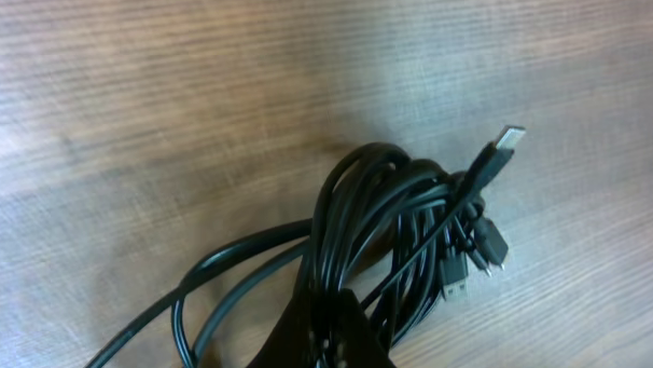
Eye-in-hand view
So is the spot at 205,111 further from the camera than 8cm, would you say?
Options: No | Yes
Answer:
Yes
Which has more distance from the camera: the spot at 461,146 or the spot at 166,321?
Options: the spot at 166,321 | the spot at 461,146
Answer:
the spot at 461,146
The spot at 569,126: more than 30cm from the lens or not?
Options: No | Yes
Answer:
No
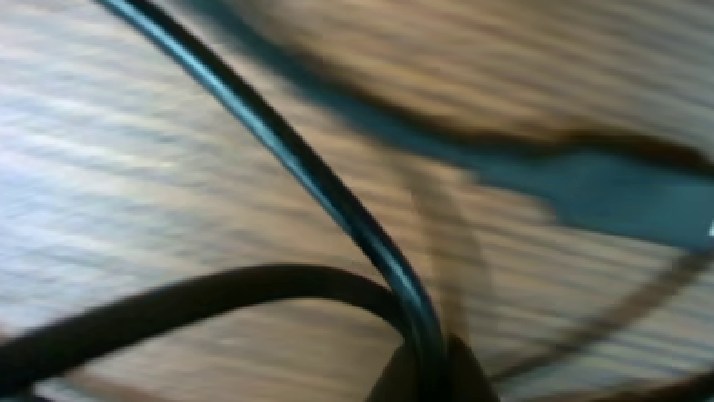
So is the spot at 267,364 further from the camera than 20cm, would you say?
Options: No | Yes
Answer:
No
The spot at 398,219: more than 4.1cm from the lens or not?
Options: Yes | No
Answer:
Yes
